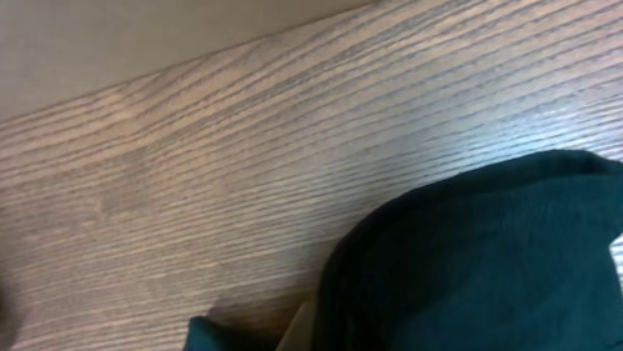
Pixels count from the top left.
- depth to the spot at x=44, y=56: 20.8 cm
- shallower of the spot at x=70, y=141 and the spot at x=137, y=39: The spot at x=137, y=39
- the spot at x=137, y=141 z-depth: 25.6 cm
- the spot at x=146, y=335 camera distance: 23.6 cm
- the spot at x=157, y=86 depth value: 25.4 cm
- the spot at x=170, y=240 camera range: 24.0 cm
